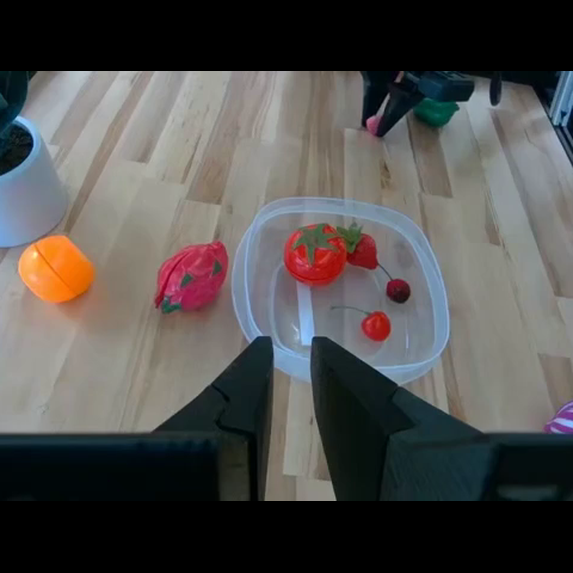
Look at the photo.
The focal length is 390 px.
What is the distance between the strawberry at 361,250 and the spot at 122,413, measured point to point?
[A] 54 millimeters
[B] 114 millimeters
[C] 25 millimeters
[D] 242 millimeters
[D]
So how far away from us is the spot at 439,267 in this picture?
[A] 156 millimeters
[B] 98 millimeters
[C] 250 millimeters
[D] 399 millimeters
[D]
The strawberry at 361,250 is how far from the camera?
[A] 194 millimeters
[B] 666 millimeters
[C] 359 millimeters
[C]
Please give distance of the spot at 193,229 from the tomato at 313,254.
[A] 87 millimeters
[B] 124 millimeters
[B]
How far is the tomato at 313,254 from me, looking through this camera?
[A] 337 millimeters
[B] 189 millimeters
[A]
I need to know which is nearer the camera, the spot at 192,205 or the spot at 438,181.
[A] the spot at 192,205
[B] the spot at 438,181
[A]
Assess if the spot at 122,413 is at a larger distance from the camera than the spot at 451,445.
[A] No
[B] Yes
[B]
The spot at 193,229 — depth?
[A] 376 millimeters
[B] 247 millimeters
[A]
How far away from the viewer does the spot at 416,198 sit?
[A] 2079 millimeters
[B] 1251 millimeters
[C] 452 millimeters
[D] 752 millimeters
[C]
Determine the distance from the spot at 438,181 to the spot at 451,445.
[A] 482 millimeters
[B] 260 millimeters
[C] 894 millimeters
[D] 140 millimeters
[A]
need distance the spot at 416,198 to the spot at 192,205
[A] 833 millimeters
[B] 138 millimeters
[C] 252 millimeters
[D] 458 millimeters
[C]
